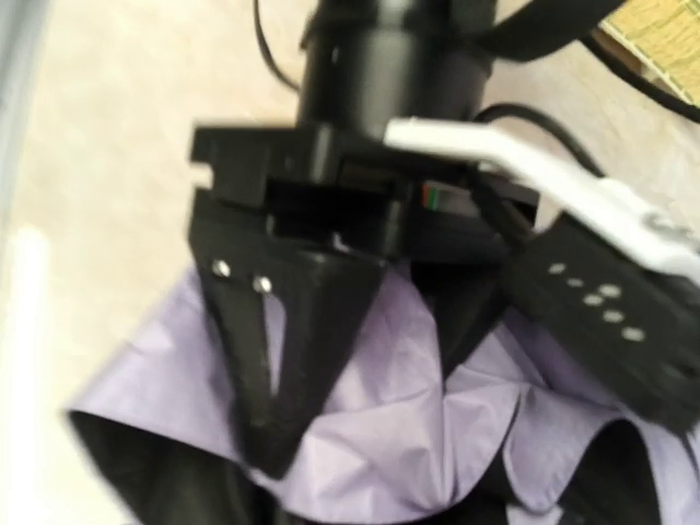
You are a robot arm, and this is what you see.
How far away from the viewer does the surface at (x=433, y=491) sit?
A) 145 mm
B) 231 mm
A
How far away from the viewer does the surface at (x=541, y=164) sit?
A) 113 mm
B) 66 mm
A
How far away from the viewer does the surface at (x=681, y=186) sit?
A) 348 mm
B) 216 mm
A
